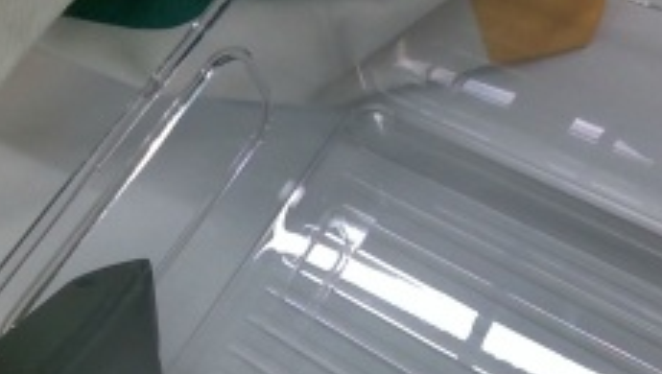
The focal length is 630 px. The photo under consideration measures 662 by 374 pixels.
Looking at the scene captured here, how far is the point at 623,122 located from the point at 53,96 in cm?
20.1

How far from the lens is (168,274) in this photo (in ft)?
0.650

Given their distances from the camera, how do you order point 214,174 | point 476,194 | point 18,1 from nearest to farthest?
1. point 18,1
2. point 476,194
3. point 214,174

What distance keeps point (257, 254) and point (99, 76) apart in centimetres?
10.1

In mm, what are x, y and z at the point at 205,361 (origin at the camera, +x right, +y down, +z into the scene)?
(-37, 51, 181)

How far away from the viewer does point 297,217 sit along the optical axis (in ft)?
0.645

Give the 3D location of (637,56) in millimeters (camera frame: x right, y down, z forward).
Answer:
(99, -42, 201)

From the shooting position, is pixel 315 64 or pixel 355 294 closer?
pixel 355 294

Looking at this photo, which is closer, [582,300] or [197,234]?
[582,300]

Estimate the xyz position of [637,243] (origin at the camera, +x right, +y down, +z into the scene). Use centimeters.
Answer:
(8.6, 1.6, 17.0)

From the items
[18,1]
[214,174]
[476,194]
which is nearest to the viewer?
[18,1]

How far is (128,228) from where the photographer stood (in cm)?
20.9

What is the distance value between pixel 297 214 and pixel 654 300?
0.106 meters

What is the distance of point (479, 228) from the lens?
0.181 m

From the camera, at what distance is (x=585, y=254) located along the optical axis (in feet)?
0.561

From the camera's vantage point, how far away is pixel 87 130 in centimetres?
23.2

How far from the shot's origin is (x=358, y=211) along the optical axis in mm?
193

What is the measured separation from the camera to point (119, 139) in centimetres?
22.3

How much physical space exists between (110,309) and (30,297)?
0.146 m

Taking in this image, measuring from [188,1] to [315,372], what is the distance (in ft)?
0.364

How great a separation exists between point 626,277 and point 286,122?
0.382 ft

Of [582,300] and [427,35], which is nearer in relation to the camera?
[582,300]

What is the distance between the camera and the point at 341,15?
19.1 centimetres
